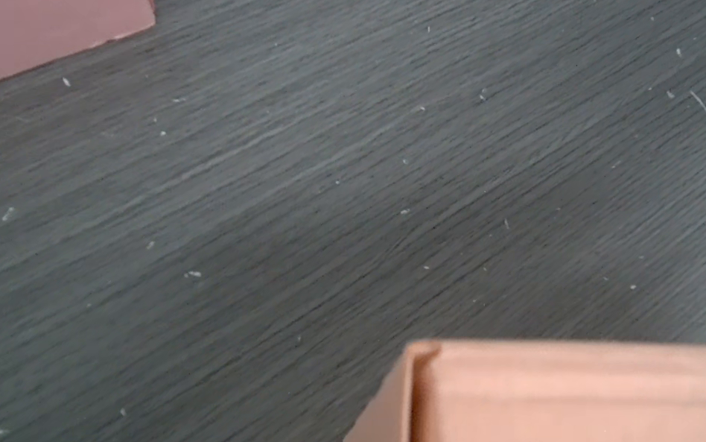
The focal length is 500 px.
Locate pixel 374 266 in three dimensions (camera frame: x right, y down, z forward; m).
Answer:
(0.008, 0.014, 0.163)

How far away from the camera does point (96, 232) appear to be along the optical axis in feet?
0.52

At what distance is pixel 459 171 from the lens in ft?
0.58

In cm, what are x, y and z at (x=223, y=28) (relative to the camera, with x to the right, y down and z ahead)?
(-4.2, -6.0, 18.6)

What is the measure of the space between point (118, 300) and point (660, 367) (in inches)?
5.61

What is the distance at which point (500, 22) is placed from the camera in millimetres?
200

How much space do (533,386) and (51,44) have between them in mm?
173

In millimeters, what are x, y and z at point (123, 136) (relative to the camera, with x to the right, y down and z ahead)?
(-70, -23, 170)

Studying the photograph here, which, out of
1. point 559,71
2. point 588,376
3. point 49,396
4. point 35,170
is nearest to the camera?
point 588,376

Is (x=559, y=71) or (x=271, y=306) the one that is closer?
(x=271, y=306)

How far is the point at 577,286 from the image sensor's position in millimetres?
166

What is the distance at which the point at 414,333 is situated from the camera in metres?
0.16

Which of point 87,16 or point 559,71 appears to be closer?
point 87,16

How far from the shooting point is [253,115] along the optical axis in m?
0.18

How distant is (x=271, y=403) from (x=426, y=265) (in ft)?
0.21

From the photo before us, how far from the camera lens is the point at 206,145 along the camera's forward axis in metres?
0.17

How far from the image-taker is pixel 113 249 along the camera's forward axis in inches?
6.19

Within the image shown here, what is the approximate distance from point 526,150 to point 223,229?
109 millimetres

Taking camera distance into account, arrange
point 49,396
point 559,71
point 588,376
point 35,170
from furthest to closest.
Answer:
point 559,71, point 35,170, point 49,396, point 588,376

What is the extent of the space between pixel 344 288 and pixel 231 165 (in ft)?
0.17

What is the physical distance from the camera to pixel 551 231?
172 millimetres

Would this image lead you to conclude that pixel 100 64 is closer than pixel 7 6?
No

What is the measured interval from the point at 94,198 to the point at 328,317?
3.03 inches
